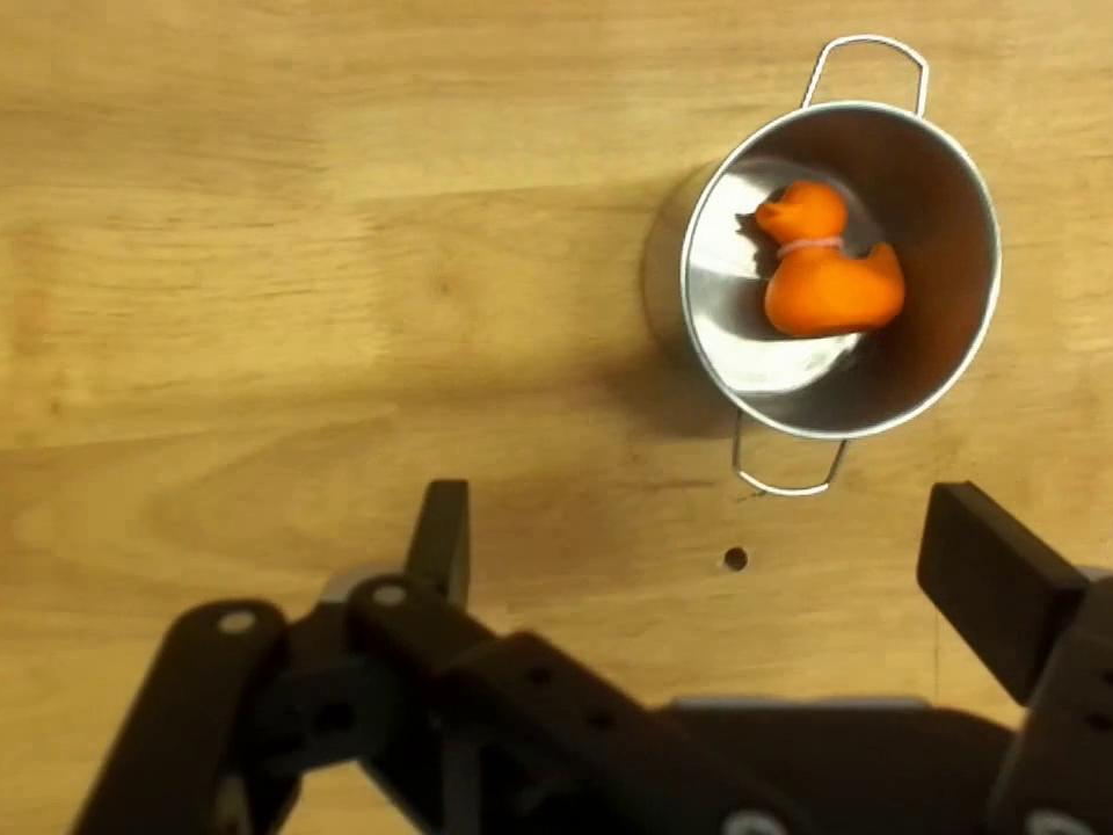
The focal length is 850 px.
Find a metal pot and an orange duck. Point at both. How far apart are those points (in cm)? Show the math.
Metal pot: at (839, 386), depth ≈ 29.9 cm
Orange duck: at (835, 293), depth ≈ 28.7 cm
Offset across the image ≈ 3.1 cm
Depth offset = 29.9 − 28.7 = 1.2 cm
Straight-line distance = √(offset across the image² + depth offset²) = √(3.1² + 1.2²) = 3.3 cm
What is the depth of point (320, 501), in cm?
30.9
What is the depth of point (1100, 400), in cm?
32.6
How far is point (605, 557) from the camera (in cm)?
32.1
